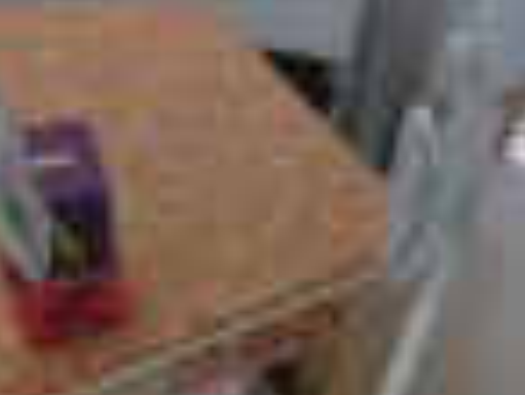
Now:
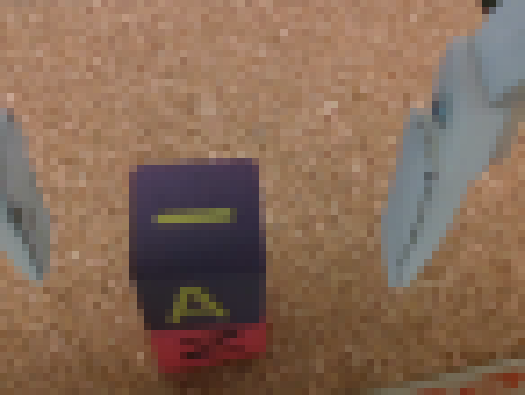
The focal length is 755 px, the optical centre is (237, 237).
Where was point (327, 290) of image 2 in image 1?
[169, 259]
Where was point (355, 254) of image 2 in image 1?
[189, 229]
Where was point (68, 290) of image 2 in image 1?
out of view
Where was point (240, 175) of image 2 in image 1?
[78, 132]
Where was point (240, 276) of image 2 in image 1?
[91, 203]
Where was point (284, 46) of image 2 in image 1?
[99, 87]
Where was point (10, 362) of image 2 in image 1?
out of view
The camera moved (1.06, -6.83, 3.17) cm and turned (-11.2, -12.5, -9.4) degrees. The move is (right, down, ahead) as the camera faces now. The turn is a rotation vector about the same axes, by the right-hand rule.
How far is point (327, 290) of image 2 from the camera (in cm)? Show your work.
In image 1: (169, 259)
Lens distortion: small
Without the rotation = (169, 259) rotated by (11.2, 12.5, 9.4) degrees = (344, 112)
Shift in y = 112 - 290 = -178 px
Pixels from centre = 112 - 237 = -125 px
Depth = (focal length * move down - pixels from centre * move ahead) / shift = (755 * (-6.83) - (-125) * 3.17) / (-178) = (-5156.65 - (-396.25)) / (-178) = -4760.4 / (-178) = 26.7 cm
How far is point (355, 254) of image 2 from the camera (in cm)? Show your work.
In image 1: (189, 229)
Lens distortion: small
Without the rotation = (189, 229) rotated by (11.2, 12.5, 9.4) degrees = (370, 84)
Shift in y = 84 - 254 = -170 px
Pixels from centre = 84 - 237 = -153 px
Depth = (focal length * move down - pixels from centre * move ahead) / shift = (755 * (-6.83) - (-153) * 3.17) / (-170) = (-5156.65 - (-485.01)) / (-170) = -4671.64 / (-170) = 27.5 cm
